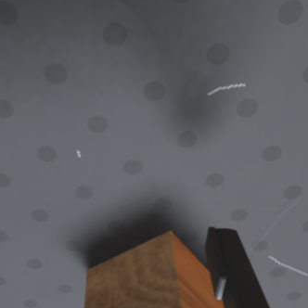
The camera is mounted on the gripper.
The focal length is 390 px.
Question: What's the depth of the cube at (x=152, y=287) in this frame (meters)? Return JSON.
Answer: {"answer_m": 0.130}

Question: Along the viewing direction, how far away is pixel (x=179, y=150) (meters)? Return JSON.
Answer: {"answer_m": 0.122}

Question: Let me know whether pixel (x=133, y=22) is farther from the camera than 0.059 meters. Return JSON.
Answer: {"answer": true}

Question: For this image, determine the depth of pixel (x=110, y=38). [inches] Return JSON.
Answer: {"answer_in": 3.9}

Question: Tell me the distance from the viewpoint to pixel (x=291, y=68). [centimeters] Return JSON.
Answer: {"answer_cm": 10.9}

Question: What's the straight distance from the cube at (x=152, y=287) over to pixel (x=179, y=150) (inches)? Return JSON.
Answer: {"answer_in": 1.8}

